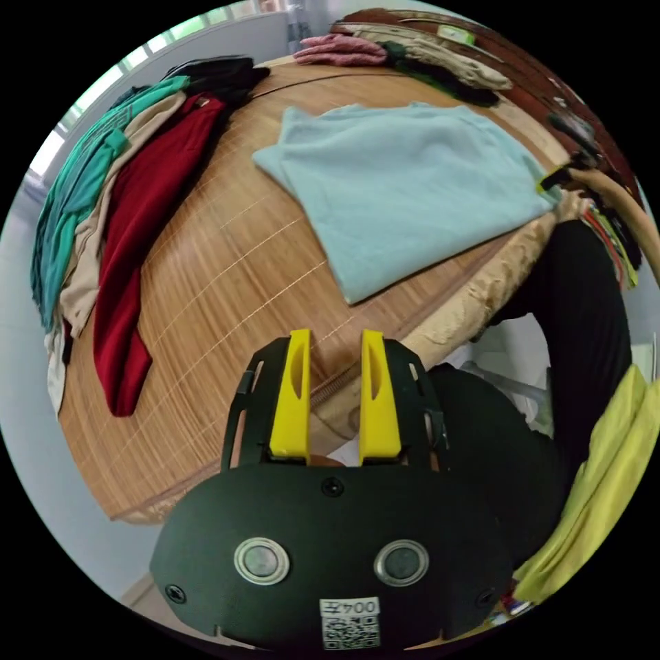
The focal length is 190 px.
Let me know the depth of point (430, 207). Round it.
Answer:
7 inches
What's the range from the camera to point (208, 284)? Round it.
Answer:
8 inches
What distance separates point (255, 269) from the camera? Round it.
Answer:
8 inches
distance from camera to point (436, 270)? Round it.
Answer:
8 inches
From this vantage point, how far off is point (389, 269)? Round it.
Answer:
7 inches
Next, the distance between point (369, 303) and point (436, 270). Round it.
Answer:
4 inches
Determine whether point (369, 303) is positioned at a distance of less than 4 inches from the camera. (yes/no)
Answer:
No
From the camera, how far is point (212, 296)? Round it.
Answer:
8 inches
